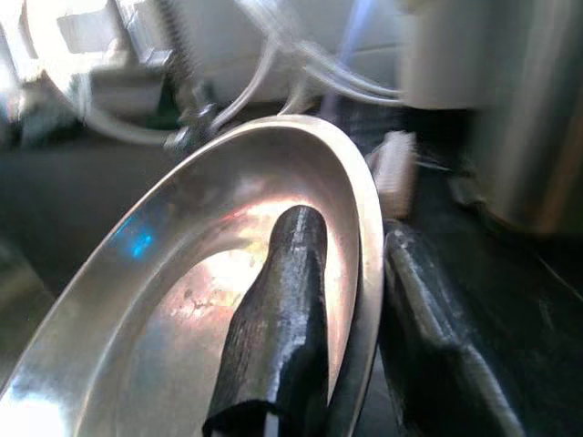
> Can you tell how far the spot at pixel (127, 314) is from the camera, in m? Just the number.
0.20
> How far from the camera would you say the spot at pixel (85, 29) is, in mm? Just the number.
398
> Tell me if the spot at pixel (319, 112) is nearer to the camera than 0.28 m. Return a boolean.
false
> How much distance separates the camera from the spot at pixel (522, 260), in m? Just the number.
0.19
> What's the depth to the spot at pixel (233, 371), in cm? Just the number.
6
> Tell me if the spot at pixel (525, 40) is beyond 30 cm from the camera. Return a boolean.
false
